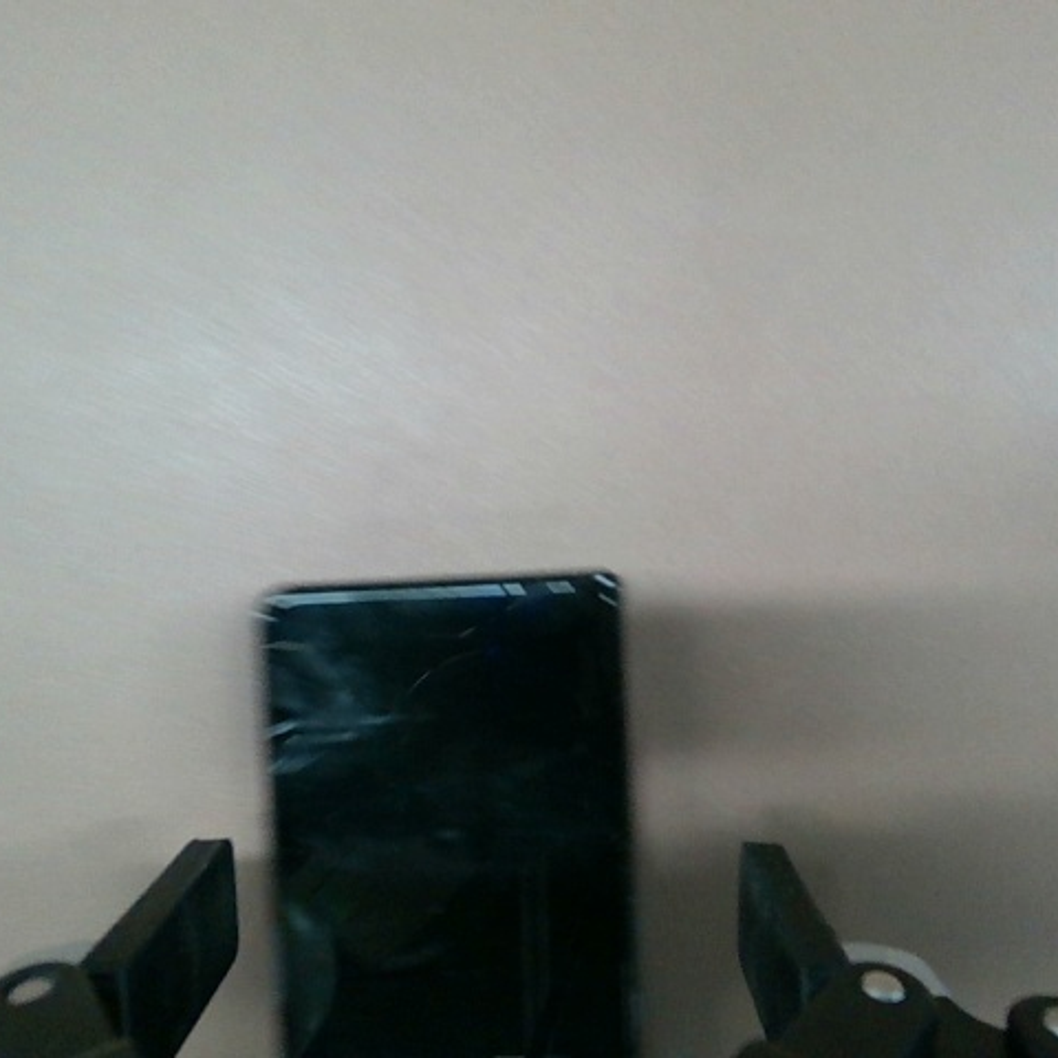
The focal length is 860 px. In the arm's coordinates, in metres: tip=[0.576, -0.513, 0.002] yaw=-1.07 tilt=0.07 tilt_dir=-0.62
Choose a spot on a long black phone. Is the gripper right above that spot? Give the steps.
Long black phone: at (450, 805)
Going straight down, the gripper lands at: (488, 861)
Gap right in the image ≈ -0.006 m
Gap up in the image ≈ 0.019 m
Image right, in the arm's axes = (cos(yaw), sin(yaw)) = (cos(-1.07), sin(-1.07)) = (0.480, -0.877)
Image up, in the arm's axes = (-sin(yaw), cos(yaw)) = (0.877, 0.480)
Move = gap right · image right + gap up · image up = -0.006 · (0.480, -0.877) + 0.019 · (0.877, 0.480) = (0.014, 0.014) m
New position = tip + move = (0.576, -0.513) + (0.014, 0.014) = (0.590, -0.499) m
Length of the move = √(0.014² + 0.014²) = 0.01980 m
Lined up (within 0.02 m)? 0.01980 < 0.02, so yes
